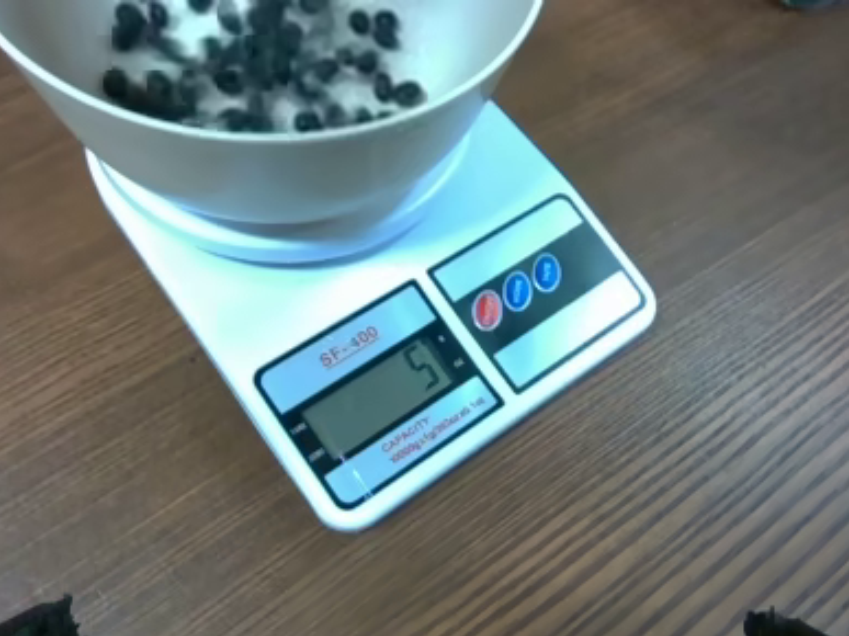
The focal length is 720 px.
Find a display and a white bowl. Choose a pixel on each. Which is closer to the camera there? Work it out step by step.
Display: at (371, 404), depth ≈ 23.9 cm
White bowl: at (284, 178), depth ≈ 18.8 cm
Compare the depths: 18.8 < 23.9
Closer to the camera: white bowl
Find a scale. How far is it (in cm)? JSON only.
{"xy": [395, 325], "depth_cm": 24.9}
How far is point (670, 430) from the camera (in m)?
0.272
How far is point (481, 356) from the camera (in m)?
0.252
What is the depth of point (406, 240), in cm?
25.9
